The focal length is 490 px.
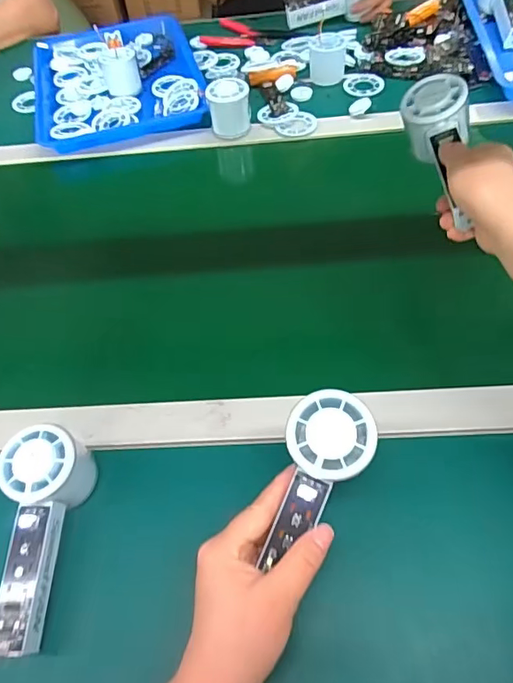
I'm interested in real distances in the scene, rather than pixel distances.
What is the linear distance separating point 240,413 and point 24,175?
43.10 inches

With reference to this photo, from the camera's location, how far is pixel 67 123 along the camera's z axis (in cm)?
71.6

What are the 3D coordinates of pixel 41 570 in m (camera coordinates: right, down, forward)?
(-0.154, 0.164, 0.350)

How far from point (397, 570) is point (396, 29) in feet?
2.514

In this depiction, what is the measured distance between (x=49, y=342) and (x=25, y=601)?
1.485m

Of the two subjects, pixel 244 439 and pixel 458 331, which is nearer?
pixel 244 439

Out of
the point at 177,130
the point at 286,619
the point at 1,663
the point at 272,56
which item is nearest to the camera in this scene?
the point at 286,619

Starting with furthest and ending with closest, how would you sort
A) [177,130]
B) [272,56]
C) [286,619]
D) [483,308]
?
[272,56]
[177,130]
[483,308]
[286,619]

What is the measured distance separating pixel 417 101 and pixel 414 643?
1.463ft

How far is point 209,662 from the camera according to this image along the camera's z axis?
0.907 feet

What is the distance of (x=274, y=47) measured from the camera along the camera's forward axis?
31.78 inches

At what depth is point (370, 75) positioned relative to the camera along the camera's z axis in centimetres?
73.5

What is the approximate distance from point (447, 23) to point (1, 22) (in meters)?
0.766

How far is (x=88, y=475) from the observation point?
407mm

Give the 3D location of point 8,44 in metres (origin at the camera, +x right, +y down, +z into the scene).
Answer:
(-0.451, -0.542, 0.893)

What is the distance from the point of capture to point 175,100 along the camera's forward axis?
731 mm

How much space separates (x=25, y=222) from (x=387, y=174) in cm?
103.2

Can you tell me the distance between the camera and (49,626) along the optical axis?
0.353 m

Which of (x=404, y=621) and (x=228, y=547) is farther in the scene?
(x=404, y=621)

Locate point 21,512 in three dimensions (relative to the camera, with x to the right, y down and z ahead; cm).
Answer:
(-17.5, 12.7, 36.4)

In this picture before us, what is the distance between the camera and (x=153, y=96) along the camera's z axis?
0.762 metres

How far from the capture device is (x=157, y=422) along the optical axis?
430 millimetres
